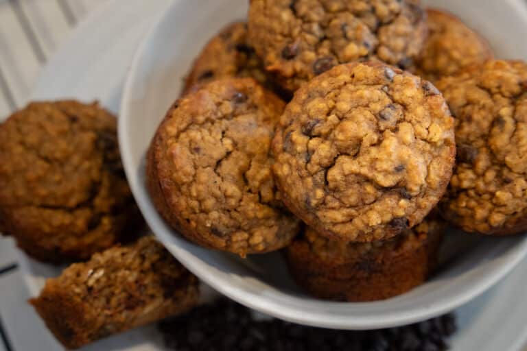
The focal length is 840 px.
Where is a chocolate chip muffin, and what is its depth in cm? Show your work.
Pixel: (364, 151)
Endpoints: (289, 208), (440, 94)
Apparent span = sqrt((440 - 289)^2 + (208 - 94)^2) = 189 px
Actual span ≈ 7.0 cm
Depth = focal length * actual span / apparent span = 840 * 7.0 / 189 = 31.1 cm
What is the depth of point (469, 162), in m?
0.33
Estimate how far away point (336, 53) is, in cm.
34.3
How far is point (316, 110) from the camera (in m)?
0.32
